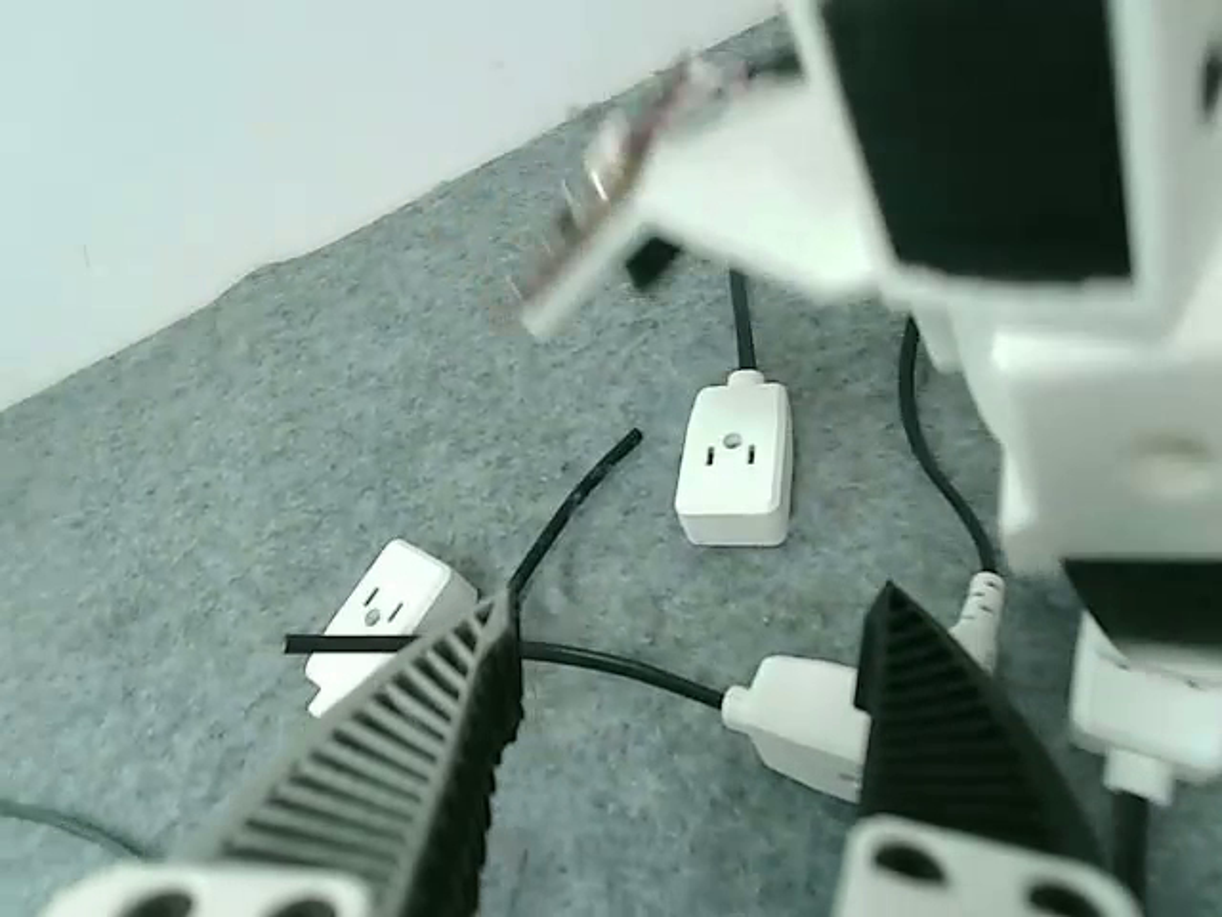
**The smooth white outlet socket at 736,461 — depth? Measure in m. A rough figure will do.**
about 0.25 metres

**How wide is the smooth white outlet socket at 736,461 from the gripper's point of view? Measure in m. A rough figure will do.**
about 0.03 metres

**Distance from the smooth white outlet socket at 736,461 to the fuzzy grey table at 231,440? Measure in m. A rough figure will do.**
about 0.24 metres

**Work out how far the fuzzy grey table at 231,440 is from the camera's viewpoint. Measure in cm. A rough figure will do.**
about 37 centimetres

